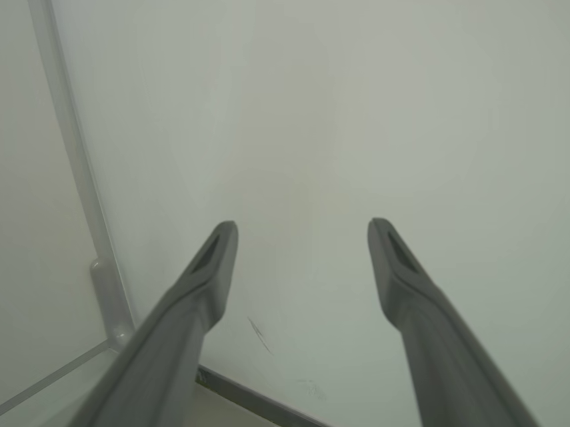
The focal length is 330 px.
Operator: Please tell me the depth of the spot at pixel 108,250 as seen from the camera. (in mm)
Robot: I'd estimate 632 mm.
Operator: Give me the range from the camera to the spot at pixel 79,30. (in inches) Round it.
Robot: It's 20 in away.
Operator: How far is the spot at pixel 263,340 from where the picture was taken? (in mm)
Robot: About 489 mm.
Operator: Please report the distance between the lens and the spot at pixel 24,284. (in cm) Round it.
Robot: The camera is 52 cm from the spot at pixel 24,284.
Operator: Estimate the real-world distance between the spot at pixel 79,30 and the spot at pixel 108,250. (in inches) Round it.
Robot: approx 15 in
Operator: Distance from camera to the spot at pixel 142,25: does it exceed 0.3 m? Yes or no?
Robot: Yes.
